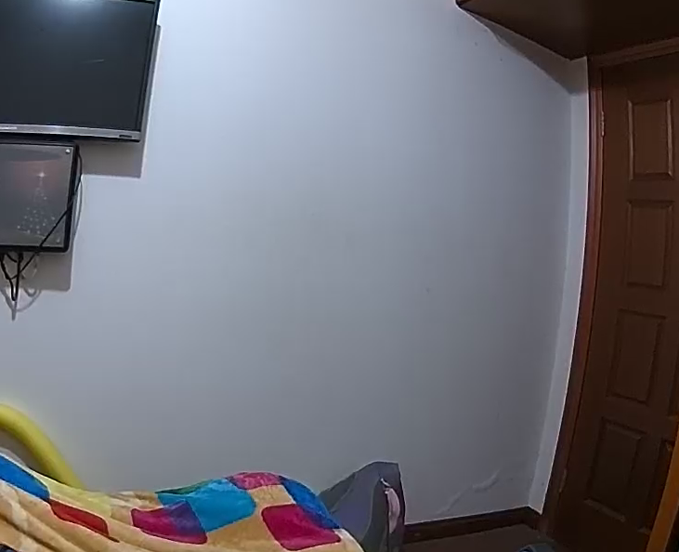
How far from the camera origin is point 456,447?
2.063 m

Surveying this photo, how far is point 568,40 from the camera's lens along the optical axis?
2120 mm

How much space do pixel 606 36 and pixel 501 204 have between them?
2.827 ft

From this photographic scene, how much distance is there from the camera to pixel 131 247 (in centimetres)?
150.7

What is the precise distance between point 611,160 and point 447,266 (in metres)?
0.880

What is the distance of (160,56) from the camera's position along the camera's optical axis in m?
1.532

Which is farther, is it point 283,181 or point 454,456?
point 454,456

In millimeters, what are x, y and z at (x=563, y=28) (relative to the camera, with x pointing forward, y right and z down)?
(2024, 906, -1022)

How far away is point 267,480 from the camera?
3.165ft

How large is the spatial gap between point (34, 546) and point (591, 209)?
2.236 meters

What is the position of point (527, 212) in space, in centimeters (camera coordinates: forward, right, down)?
(218.1, 74.2, -27.1)

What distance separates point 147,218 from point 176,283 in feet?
0.665

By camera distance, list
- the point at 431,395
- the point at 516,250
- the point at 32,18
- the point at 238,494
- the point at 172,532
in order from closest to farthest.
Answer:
the point at 172,532, the point at 238,494, the point at 32,18, the point at 431,395, the point at 516,250

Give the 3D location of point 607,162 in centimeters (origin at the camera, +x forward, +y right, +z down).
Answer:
(214.6, 109.8, -50.5)

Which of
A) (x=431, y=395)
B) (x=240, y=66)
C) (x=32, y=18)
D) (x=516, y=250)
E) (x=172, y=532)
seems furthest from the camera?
(x=516, y=250)

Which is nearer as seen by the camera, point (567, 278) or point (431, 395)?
point (431, 395)

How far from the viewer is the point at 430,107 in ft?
6.410

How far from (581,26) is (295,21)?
1120 millimetres

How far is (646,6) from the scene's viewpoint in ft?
5.396

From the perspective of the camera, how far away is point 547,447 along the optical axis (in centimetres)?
225.4

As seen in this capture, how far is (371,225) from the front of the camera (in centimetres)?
185.0

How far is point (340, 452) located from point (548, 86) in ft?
5.645
